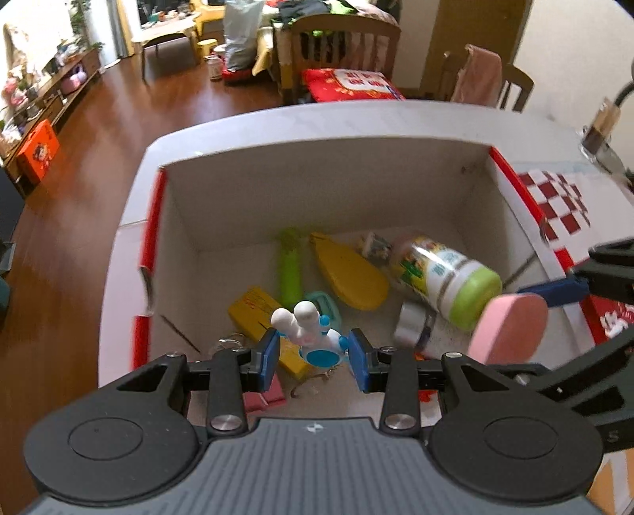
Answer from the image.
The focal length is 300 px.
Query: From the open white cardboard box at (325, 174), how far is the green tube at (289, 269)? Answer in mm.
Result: Around 81 mm
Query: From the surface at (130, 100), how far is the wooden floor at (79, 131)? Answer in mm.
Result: Around 536 mm
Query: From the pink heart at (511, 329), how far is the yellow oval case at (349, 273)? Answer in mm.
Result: Around 133 mm
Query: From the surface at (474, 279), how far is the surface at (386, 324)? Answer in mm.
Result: Around 91 mm
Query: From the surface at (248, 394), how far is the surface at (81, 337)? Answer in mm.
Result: Around 1177 mm
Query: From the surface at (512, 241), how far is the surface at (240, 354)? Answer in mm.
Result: Around 230 mm
